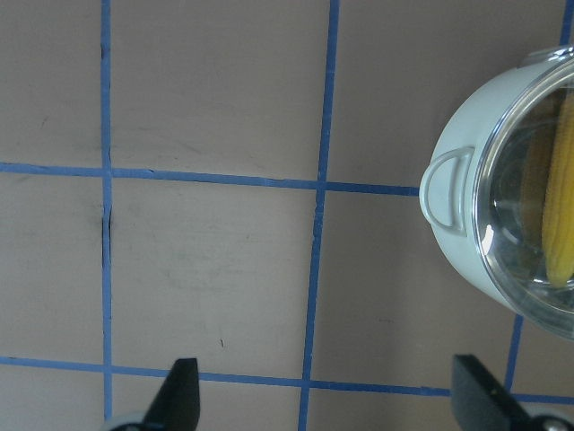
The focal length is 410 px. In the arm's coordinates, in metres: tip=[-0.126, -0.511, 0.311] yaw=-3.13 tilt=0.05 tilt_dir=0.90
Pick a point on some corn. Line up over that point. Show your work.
Corn: at (559, 204)
Where the gripper would land: (309, 228)
Gap right in the picture ~ 0.227 m
Gap up in the picture ~ 0.033 m
Picture right, in the arm's axes = (cos(yaw), sin(yaw)) = (cos(-3.13), sin(-3.13)) = (-1.000, -0.012)
Picture up, in the arm's axes = (-sin(yaw), cos(yaw)) = (0.012, -1.000)
Move = gap right * picture right + gap up * picture up = 0.227 * (-1.000, -0.012) + 0.033 * (0.012, -1.000) = (-0.227, -0.036) m
Target = tip + move = (-0.126, -0.511) + (-0.227, -0.036) = (-0.353, -0.547) m
Distance to move = sqrt((-0.227)**2 + (-0.036)**2) = 0.230 m
Lined up before the move (within 0.02 m)? 0.230 >= 0.02, so no
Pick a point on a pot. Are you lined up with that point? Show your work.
Pot: at (485, 179)
Where the gripper would land: (309, 228)
Gap right in the picture ~ 0.134 m
Gap up in the picture ~ 0.060 m
Picture right, in the arm's axes = (cos(yaw), sin(yaw)) = (cos(-3.13), sin(-3.13)) = (-1.000, -0.012)
Picture up, in the arm's axes = (-sin(yaw), cos(yaw)) = (0.012, -1.000)
Move = gap right * picture right + gap up * picture up = 0.134 * (-1.000, -0.012) + 0.060 * (0.012, -1.000) = (-0.133, -0.062) m
Target = tip + move = (-0.126, -0.511) + (-0.133, -0.062) = (-0.259, -0.573) m
Distance to move = sqrt((-0.133)**2 + (-0.062)**2) = 0.147 m
Lined up (within 0.02 m)? 0.147 >= 0.02, so no
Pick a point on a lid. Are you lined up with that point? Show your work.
Lid: at (515, 197)
Where the gripper would land: (309, 228)
Gap right in the picture ~ 0.210 m
Gap up in the picture ~ 0.036 m
Picture right, in the arm's axes = (cos(yaw), sin(yaw)) = (cos(-3.13), sin(-3.13)) = (-1.000, -0.012)
Picture up, in the arm's axes = (-sin(yaw), cos(yaw)) = (0.012, -1.000)
Move = gap right * picture right + gap up * picture up = 0.210 * (-1.000, -0.012) + 0.036 * (0.012, -1.000) = (-0.210, -0.039) m
Target = tip + move = (-0.126, -0.511) + (-0.210, -0.039) = (-0.336, -0.550) m
Distance to move = sqrt((-0.210)**2 + (-0.039)**2) = 0.214 m
Lined up (within 0.02 m)? 0.214 >= 0.02, so no
